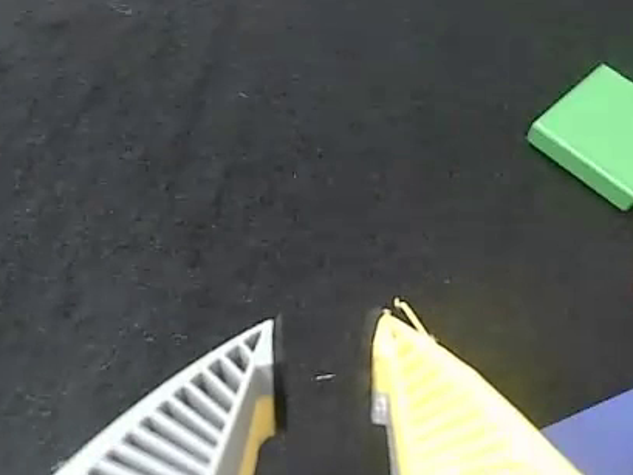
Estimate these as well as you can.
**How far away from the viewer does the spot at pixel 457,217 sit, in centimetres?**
19.5

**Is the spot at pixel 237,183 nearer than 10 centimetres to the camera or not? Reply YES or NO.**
NO

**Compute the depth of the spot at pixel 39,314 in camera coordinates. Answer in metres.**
0.179

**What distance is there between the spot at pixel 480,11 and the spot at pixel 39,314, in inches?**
6.5

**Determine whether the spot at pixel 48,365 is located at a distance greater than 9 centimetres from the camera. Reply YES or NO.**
YES

